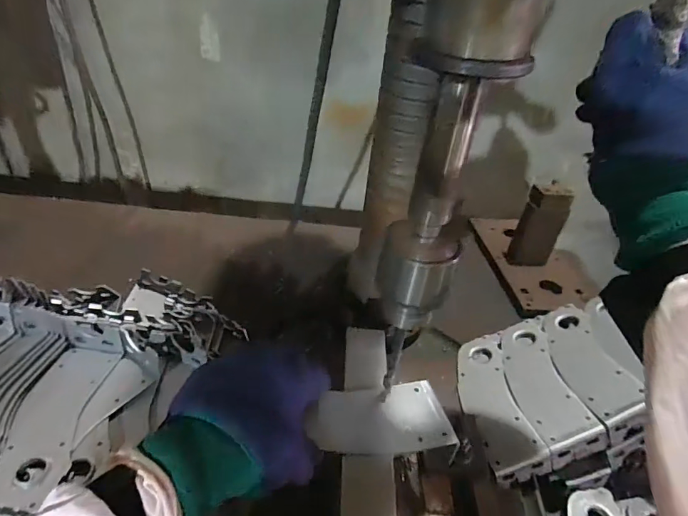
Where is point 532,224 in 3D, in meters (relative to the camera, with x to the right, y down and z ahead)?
(0.346, -0.062, 0.820)

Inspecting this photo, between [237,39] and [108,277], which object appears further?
[237,39]

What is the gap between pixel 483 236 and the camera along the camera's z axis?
92.4 centimetres

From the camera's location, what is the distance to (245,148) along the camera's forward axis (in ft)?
4.650

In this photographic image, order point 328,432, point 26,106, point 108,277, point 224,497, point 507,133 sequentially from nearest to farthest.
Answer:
point 224,497, point 328,432, point 108,277, point 507,133, point 26,106

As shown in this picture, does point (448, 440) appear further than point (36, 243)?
No

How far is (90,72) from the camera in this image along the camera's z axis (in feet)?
3.653

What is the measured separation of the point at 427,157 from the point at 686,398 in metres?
0.180

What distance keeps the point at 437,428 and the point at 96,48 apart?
125.2 centimetres

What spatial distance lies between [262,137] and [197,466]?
4.168ft

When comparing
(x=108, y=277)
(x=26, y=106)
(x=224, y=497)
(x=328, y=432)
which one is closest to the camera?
(x=224, y=497)

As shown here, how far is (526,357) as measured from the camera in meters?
0.553

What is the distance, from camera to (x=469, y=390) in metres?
0.536

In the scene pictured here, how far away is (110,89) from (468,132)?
1245 millimetres

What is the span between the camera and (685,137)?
0.883ft

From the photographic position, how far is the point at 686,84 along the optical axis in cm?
27.0

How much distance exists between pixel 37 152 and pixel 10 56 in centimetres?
29.3

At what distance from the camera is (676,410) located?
9.06 inches

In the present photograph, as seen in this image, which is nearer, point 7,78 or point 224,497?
point 224,497

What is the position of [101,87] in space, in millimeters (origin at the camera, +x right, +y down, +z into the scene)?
(-662, -466, 1157)

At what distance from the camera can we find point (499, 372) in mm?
547

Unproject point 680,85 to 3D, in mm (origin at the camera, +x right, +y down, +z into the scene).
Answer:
(201, -103, 271)

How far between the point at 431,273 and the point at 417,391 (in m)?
0.153
